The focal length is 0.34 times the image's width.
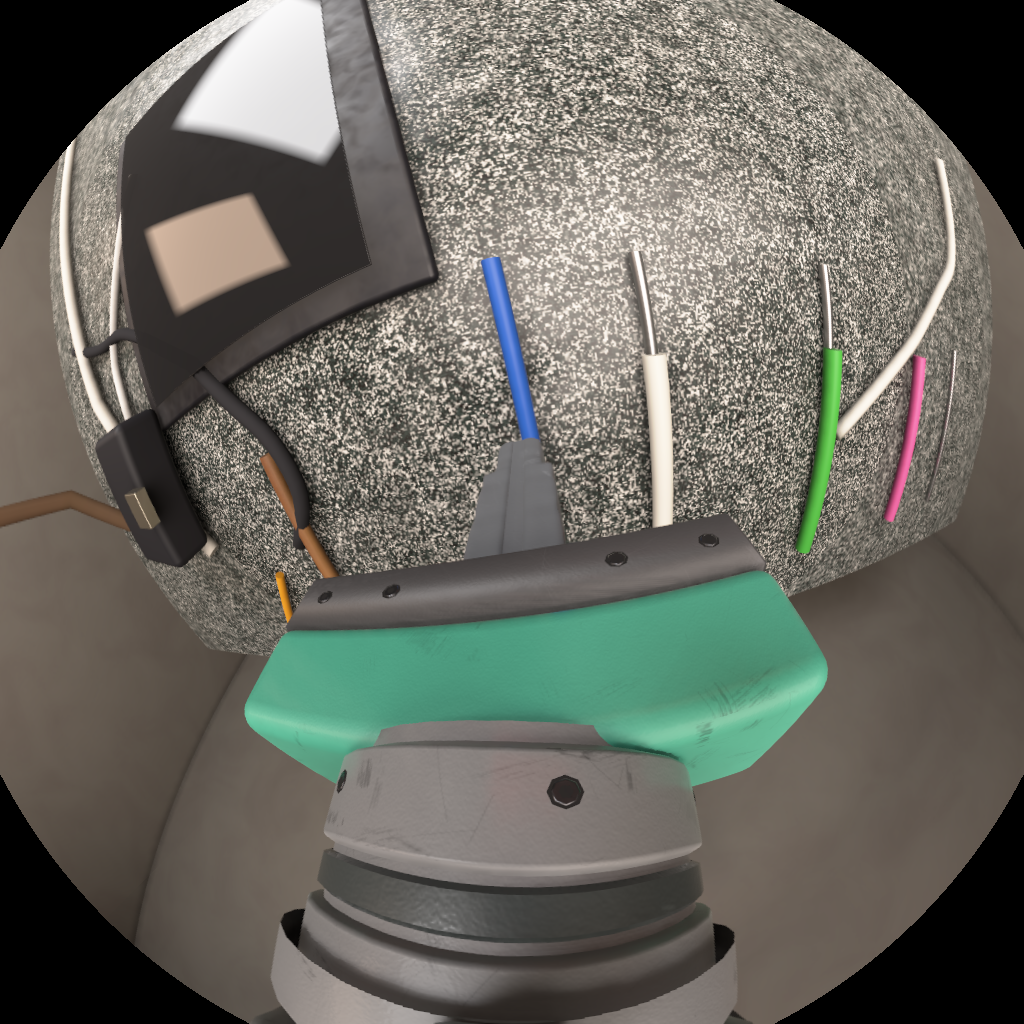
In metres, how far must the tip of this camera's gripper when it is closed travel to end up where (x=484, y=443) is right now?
0.139

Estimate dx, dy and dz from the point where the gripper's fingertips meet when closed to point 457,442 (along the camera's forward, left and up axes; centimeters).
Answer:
(13.1, 5.7, 3.7)

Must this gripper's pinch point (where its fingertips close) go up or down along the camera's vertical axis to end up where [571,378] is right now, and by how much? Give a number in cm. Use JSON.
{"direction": "up", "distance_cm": 8.7}

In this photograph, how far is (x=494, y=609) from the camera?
0.064 m

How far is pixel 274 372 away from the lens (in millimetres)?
276

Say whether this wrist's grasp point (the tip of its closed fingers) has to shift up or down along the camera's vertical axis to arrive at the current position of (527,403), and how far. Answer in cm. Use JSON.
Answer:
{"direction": "up", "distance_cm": 6.3}

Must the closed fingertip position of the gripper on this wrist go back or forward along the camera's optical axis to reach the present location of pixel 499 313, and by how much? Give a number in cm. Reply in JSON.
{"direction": "forward", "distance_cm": 5.7}

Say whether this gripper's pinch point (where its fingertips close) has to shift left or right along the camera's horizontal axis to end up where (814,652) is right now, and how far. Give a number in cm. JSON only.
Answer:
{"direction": "right", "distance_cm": 4.0}

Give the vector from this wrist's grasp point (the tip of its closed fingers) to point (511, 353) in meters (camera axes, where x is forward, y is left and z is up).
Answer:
(0.074, 0.007, 0.099)

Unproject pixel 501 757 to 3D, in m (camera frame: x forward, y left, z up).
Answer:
(0.032, 0.001, -0.027)

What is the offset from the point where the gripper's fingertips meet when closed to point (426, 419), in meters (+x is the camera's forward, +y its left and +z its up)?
(0.120, 0.085, 0.057)

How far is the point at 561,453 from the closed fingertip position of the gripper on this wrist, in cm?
14.2

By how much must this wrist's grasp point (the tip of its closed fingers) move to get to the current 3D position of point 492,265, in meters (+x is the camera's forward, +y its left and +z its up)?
(0.036, 0.021, 0.162)

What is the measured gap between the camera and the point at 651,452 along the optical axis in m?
0.299

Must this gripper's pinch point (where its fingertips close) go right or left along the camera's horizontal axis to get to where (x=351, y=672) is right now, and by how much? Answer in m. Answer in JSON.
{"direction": "left", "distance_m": 0.036}

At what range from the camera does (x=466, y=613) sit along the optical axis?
65 mm

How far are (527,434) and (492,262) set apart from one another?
148 mm

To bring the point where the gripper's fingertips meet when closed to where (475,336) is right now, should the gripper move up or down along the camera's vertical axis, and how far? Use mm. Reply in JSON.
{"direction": "up", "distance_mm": 120}
